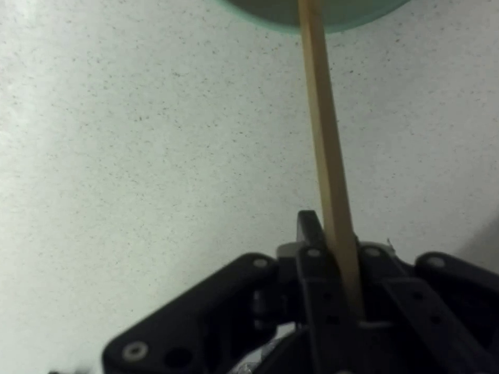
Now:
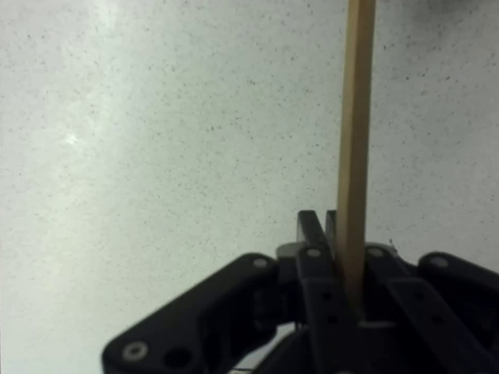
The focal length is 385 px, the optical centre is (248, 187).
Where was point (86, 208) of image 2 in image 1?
[14, 200]
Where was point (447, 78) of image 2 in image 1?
[351, 72]
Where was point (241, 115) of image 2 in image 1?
[168, 105]
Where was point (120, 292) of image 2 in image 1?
[55, 283]
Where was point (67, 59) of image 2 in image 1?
out of view
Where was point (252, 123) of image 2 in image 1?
[179, 112]
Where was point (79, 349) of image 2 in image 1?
[13, 345]
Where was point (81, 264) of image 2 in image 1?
[10, 257]
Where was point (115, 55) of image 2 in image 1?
[37, 47]
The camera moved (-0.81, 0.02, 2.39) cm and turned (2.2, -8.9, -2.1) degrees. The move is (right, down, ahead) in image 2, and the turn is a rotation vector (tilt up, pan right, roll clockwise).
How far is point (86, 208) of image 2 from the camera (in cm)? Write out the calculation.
Match in image 1: (14, 200)
Lens distortion: small
Corrected for the turn = (14, 200) rotated by (-2.2, 8.9, 2.1) degrees = (89, 206)
Shift in x = 89 - 86 = 3 px, too small to triangulate
Depth ≈ 36.4 cm
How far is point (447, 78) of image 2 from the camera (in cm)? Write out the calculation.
Match in image 1: (351, 72)
Lens distortion: small
Corrected for the turn = (351, 72) rotated by (-2.2, 8.9, 2.1) degrees = (421, 87)
Shift in x = 421 - 447 = -26 px
Pixels from centre = 421 - 248 = 173 px
Depth = (focal length * move right - pixels from centre * move ahead) / shift = (385 * (-0.81) - 173 * 2.39) / (-26) = (-311.85 - 413.47) / (-26) = -725.32 / (-26) = 27.9 cm
